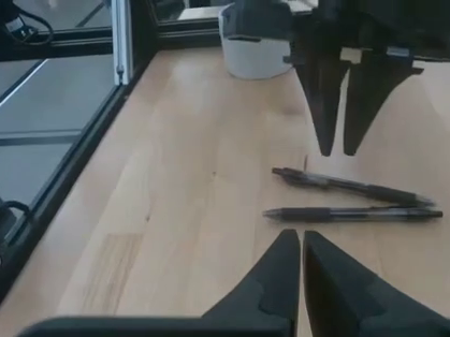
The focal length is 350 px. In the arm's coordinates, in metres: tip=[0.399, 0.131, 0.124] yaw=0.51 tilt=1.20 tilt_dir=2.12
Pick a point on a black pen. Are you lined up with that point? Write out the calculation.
Black pen: pixel (379, 214)
Going straight down, the gripper lands: below the picture
Gap right in the picture ≈ 0.066 m
Gap up in the picture ≈ 0.129 m
Picture right, in the arm's axes = (cos(yaw), sin(yaw)) = (cos(0.51), sin(0.51)) = (0.873, 0.488)
Picture up, in the arm's axes = (-sin(yaw), cos(yaw)) = (-0.488, 0.873)
Move = gap right * picture right + gap up * picture up = 0.066 * (0.873, 0.488) + 0.129 * (-0.488, 0.873) = (-0.005, 0.145) m
Goal = tip + move = (0.399, 0.131) + (-0.005, 0.145) = (0.394, 0.276) m
Distance to move = sqrt((-0.005)^2 + 0.145^2) = 0.145 m
Lined up (within 0.02 m)? 0.145 >= 0.02, so no
